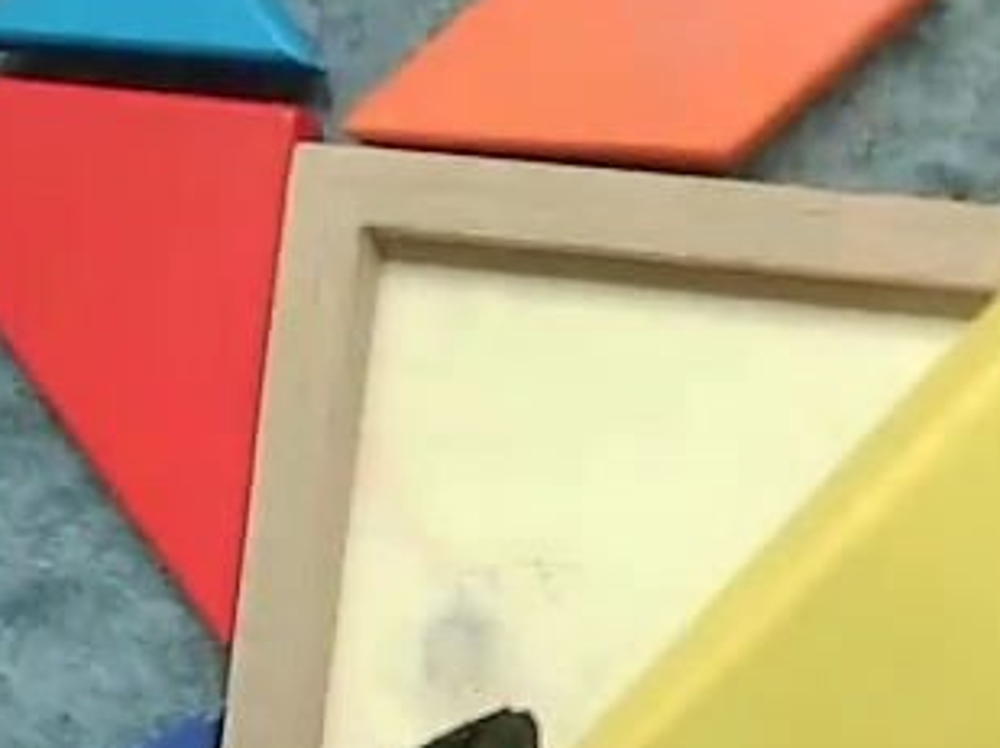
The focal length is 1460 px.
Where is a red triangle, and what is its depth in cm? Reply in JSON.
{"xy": [105, 218], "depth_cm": 18.5}
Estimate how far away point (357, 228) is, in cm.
18.0
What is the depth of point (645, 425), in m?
0.181
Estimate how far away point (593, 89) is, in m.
0.175
